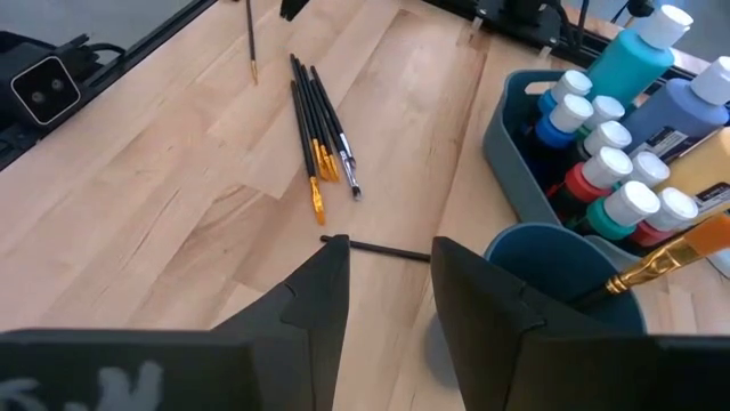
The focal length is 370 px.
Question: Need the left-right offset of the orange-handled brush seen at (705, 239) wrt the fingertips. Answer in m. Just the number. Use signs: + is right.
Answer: 0.138

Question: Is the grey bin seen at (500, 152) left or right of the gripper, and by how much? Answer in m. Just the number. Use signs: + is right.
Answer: 0.123

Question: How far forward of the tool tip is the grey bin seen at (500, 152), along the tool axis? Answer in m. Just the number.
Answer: 0.257

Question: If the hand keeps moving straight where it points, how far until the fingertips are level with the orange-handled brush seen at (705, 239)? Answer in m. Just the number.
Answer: 0.047

